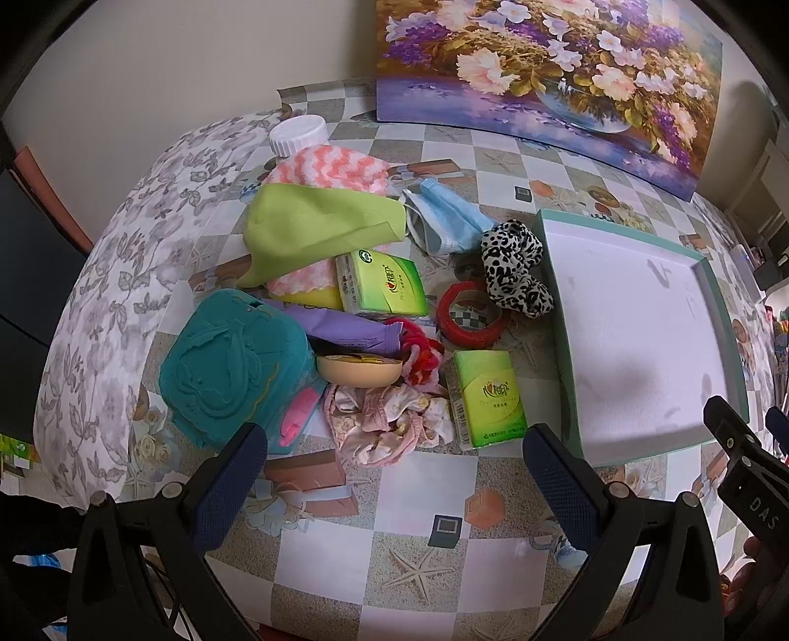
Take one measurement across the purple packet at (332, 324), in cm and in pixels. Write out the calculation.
True span ≈ 2.0 cm
Edge pixels: (329, 341), (335, 310)
Span in the image = √((335 - 329)² + (341 - 310)²) = 32 px
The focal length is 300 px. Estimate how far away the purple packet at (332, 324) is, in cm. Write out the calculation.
Depth = focal length × true span / span in the image = 300 × 2.0 / 32 = 18.8 cm
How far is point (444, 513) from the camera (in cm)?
18.2
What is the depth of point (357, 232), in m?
0.200
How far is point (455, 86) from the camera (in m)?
0.306
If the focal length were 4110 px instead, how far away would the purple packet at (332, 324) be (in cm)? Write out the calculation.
Depth = focal length × true span / span in the image = 4110 × 2.0 / 32 = 256.9 cm
